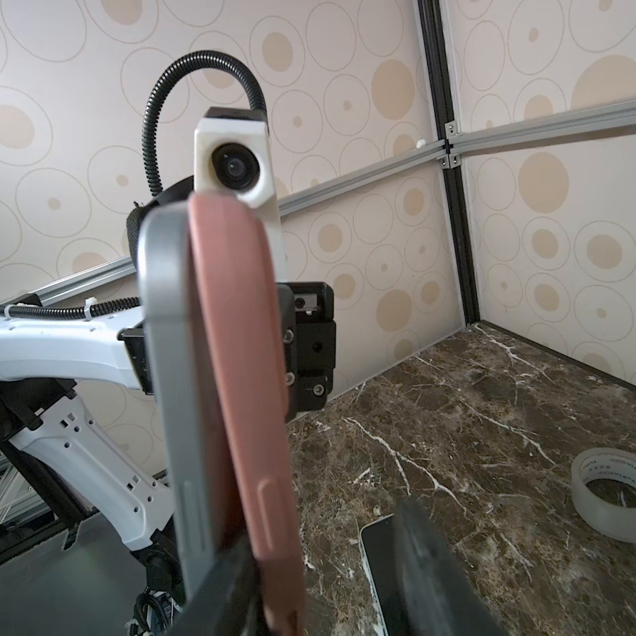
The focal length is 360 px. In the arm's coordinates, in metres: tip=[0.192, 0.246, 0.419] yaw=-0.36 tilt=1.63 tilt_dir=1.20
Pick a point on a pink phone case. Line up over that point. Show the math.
Pink phone case: at (246, 345)
Spot straight below the gripper: below the image
Offset right in the image ≈ 0.000 m
Offset up in the image ≈ -0.013 m (as if seen from straight overhead; perspective puts the point's pixel above the landing spot)
Image right, in the arm's axes = (cos(yaw), sin(yaw)) = (cos(-0.36), sin(-0.36)) = (0.936, -0.352)
Image up, in the arm's axes = (-sin(yaw), cos(yaw)) = (0.352, 0.936)
Move = offset right × image right + offset up × image up = 0.000 × (0.936, -0.352) + (-0.013) × (0.352, 0.936) = (-0.005, -0.012) m
Target = tip + move = (0.192, 0.246) + (-0.005, -0.012) = (0.187, 0.234) m
Length of the move = √((-0.005)² + (-0.012)²) = 0.013 m
Lined up before moving (within 0.02 m)? 0.013 < 0.02, so yes
